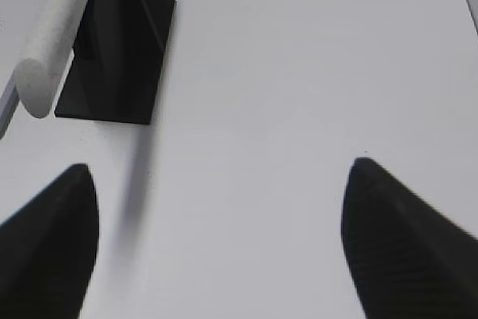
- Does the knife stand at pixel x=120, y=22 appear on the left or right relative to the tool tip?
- I'd say left.
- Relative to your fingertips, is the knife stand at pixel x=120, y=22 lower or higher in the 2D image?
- In the 2D image, the knife stand at pixel x=120, y=22 appears higher than the fingertips.
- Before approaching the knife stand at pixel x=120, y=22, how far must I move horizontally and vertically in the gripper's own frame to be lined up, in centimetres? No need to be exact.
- Move 8 cm left and 4 cm down.
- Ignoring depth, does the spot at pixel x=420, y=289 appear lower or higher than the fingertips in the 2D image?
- In the 2D image, the spot at pixel x=420, y=289 appears lower than the fingertips.
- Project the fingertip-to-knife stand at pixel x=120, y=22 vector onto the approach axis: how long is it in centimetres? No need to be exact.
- 29 cm forward.
